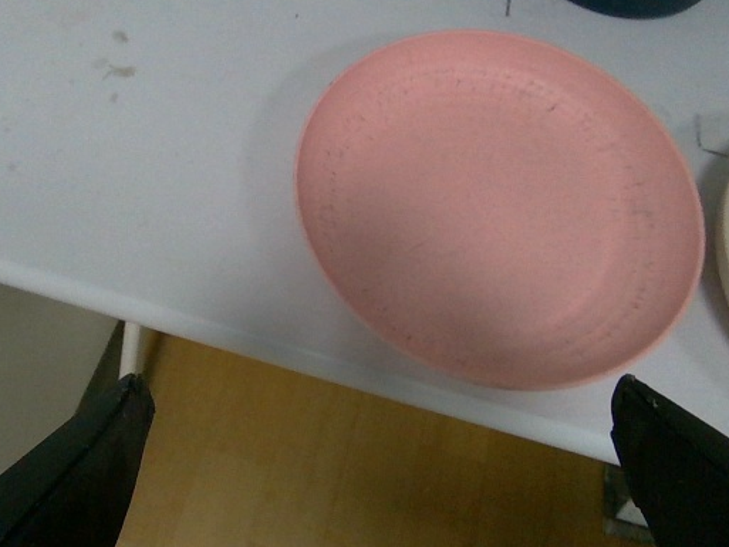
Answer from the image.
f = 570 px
**Is the pink plate more than 17 inches in width? Return a boolean.**
False

